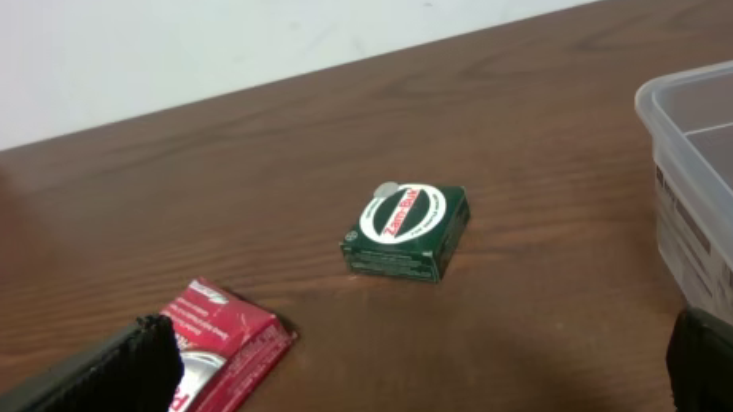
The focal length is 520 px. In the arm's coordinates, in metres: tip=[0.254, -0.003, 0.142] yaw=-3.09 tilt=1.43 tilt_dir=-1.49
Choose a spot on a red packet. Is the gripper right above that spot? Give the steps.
Red packet: pixel (236, 339)
Where the gripper would land: below the picture
Gap right in the picture: about -0.120 m
Gap up in the picture: about 0.108 m
Picture right, in the arm's axes = (cos(yaw), sin(yaw)) = (cos(-3.09), sin(-3.09)) = (-0.999, -0.052)
Picture up, in the arm's axes = (-sin(yaw), cos(yaw)) = (0.052, -0.999)
Move = gap right * picture right + gap up * picture up = -0.120 * (-0.999, -0.052) + 0.108 * (0.052, -0.999) = (0.125, -0.102) m
Goal = tip + move = (0.254, -0.003) + (0.125, -0.102) = (0.379, -0.105) m
Distance to move = sqrt(0.125^2 + (-0.102)^2) = 0.161 m
Lined up (within 0.02 m)? 0.161 >= 0.02, so no
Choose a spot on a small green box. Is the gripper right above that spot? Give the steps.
Small green box: pixel (401, 239)
Where the gripper would land: below the picture
Gap right in the picture: about -0.032 m
Gap up in the picture: about 0.170 m
Picture right, in the arm's axes = (cos(yaw), sin(yaw)) = (cos(-3.09), sin(-3.09)) = (-0.999, -0.052)
Picture up, in the arm's axes = (-sin(yaw), cos(yaw)) = (0.052, -0.999)
Move = gap right * picture right + gap up * picture up = -0.032 * (-0.999, -0.052) + 0.170 * (0.052, -0.999) = (0.041, -0.168) m
Goal = tip + move = (0.254, -0.003) + (0.041, -0.168) = (0.295, -0.171) m
Distance to move = sqrt(0.041^2 + (-0.168)^2) = 0.173 m
Lined up (within 0.02 m)? 0.173 >= 0.02, so no
